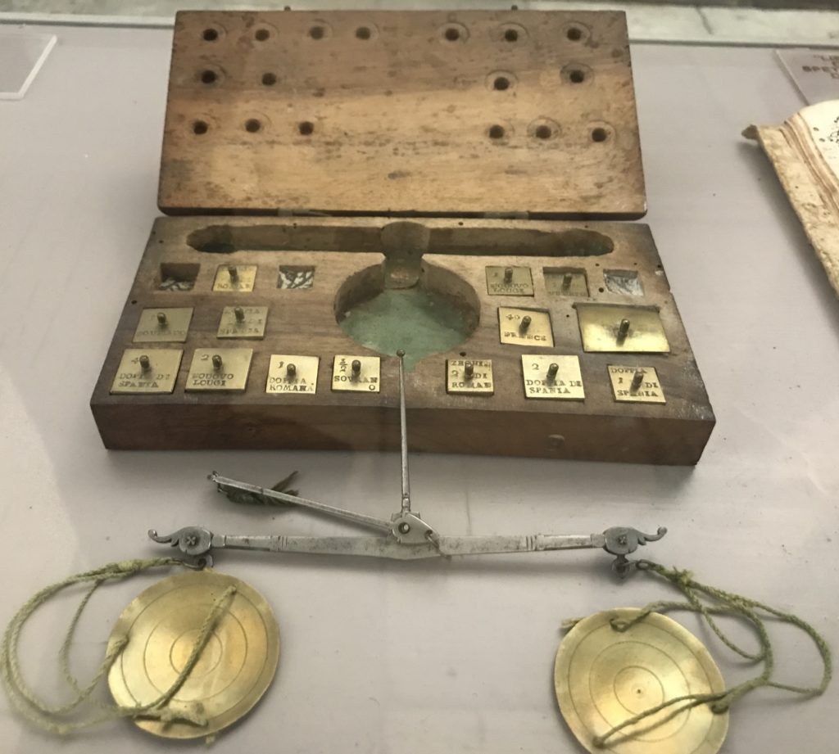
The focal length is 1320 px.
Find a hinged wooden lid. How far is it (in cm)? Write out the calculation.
Position in the image: (404, 115)
Edge pixels: (169, 111), (635, 118)
Span in the image = sqrt((635 - 169)^2 + (118 - 111)^2) = 466 px
Real span: about 18.8 cm
Depth = focal length * real span / span in the image = 1320 * 18.8 / 466 = 53.3 cm
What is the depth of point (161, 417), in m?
0.453
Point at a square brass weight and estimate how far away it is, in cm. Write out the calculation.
Position in the image: (621, 329)
Edge pixels: (580, 322), (666, 336)
Span in the image = sqrt((666 - 580)^2 + (336 - 322)^2) = 87 px
Real span: about 3.1 cm
Depth = focal length * real span / span in the image = 1320 * 3.1 / 87 = 47.0 cm
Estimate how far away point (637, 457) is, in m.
0.465
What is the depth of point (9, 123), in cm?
60.8
